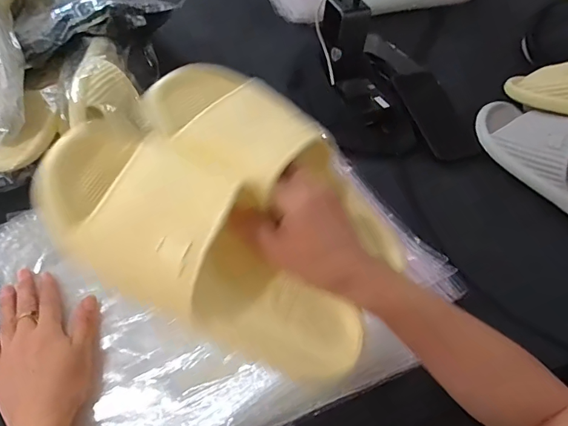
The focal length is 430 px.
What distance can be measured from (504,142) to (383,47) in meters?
0.299

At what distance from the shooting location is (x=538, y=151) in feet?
1.854

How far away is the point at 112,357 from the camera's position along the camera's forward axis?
0.397 metres

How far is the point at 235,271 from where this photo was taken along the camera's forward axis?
316 millimetres

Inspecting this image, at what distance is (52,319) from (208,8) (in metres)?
0.688

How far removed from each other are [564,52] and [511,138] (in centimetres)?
22.5

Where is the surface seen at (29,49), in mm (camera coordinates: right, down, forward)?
(-319, -205, 543)

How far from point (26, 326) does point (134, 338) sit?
94 mm

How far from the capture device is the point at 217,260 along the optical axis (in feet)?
1.016

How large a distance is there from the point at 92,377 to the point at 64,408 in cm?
3.9

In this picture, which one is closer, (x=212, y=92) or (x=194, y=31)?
(x=212, y=92)

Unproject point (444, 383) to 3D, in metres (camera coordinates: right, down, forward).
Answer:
(0.136, 0.145, 0.369)

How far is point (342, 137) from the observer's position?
0.630m

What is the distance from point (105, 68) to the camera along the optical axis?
1.722 feet

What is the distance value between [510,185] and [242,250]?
445 millimetres

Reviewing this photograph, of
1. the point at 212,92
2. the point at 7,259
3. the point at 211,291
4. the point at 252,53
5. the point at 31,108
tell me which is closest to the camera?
the point at 211,291

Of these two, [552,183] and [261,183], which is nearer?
[261,183]

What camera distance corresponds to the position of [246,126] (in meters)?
0.346

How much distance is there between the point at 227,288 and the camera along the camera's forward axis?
1.027ft

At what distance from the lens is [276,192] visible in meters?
0.323

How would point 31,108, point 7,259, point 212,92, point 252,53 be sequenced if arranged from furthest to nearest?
point 252,53 > point 31,108 > point 7,259 > point 212,92

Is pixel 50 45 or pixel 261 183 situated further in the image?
pixel 50 45

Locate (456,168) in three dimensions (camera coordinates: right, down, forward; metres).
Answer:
(0.254, -0.065, 0.640)
